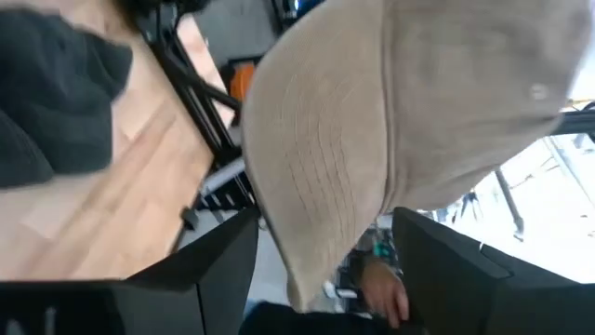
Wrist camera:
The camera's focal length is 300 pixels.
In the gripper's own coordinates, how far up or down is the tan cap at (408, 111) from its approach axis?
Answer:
2.8 centimeters up.
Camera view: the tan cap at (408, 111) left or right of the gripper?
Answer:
Right.
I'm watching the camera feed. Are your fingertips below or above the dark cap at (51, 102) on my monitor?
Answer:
Below.
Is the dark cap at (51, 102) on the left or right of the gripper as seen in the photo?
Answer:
Left.
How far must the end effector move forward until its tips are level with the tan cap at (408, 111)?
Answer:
8.0 centimeters.
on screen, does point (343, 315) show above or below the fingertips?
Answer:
Below.
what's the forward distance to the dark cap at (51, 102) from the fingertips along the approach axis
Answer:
23.9 centimeters.
